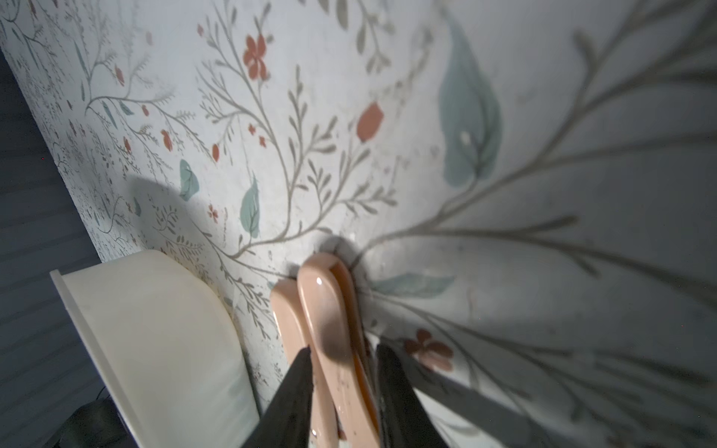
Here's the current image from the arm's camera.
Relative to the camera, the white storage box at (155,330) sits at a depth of 14.3 centimetres.
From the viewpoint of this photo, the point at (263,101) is 8.9 centimetres away.
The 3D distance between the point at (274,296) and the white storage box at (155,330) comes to 9.0 centimetres.
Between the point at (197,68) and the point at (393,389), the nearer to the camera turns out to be the point at (393,389).
